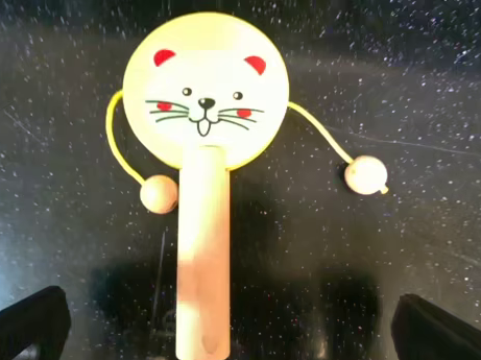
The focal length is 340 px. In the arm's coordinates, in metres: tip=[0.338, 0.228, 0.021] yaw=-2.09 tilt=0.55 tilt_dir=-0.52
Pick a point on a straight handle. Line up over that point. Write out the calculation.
Straight handle: at (202, 260)
Going straight down, the gripper lands at: (232, 311)
Error right in the picture: about -0.009 m
Error up in the picture: about 0.016 m
Picture right, in the arm's axes = (cos(yaw), sin(yaw)) = (cos(-2.09), sin(-2.09)) = (-0.496, -0.868)
Picture up, in the arm's axes = (-sin(yaw), cos(yaw)) = (0.868, -0.496)
Move = error right * picture right + error up * picture up = -0.009 * (-0.496, -0.868) + 0.016 * (0.868, -0.496) = (0.018, 0.000) m
Goal = tip + move = (0.338, 0.228) + (0.018, 0.000) = (0.356, 0.228) m
Distance to move = sqrt(0.018^2 + 0.000^2) = 0.018 m
Already lined up (within 0.02 m)? 0.018 < 0.02, so yes
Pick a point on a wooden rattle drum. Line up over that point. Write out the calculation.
Wooden rattle drum: at (207, 94)
Going straight down, the gripper lands at: (232, 311)
Error right in the picture: about -0.008 m
Error up in the picture: about 0.063 m
Picture right, in the arm's axes = (cos(yaw), sin(yaw)) = (cos(-2.09), sin(-2.09)) = (-0.496, -0.868)
Picture up, in the arm's axes = (-sin(yaw), cos(yaw)) = (0.868, -0.496)
Move = error right * picture right + error up * picture up = -0.008 * (-0.496, -0.868) + 0.063 * (0.868, -0.496) = (0.059, -0.024) m
Goal = tip + move = (0.338, 0.228) + (0.059, -0.024) = (0.397, 0.204) m
Distance to move = sqrt(0.059^2 + (-0.024)^2) = 0.064 m
Already lined up (within 0.02 m)? 0.064 >= 0.02, so no
